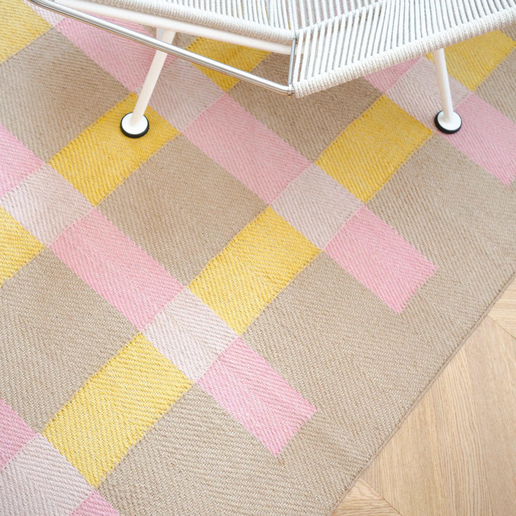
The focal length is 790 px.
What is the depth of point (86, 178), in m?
1.274
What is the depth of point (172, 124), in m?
1.327
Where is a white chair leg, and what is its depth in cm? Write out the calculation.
Position in the image: (137, 115)
Edges: (129, 137), (167, 30)
Size in pixels = √((167 − 129)² + (137 − 30)²) = 114 px
Actual size ≈ 18.0 cm
Depth = focal length × actual size ÷ size in pixels = 790 × 18.0 ÷ 114 = 124.7 cm
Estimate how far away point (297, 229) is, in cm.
129.3
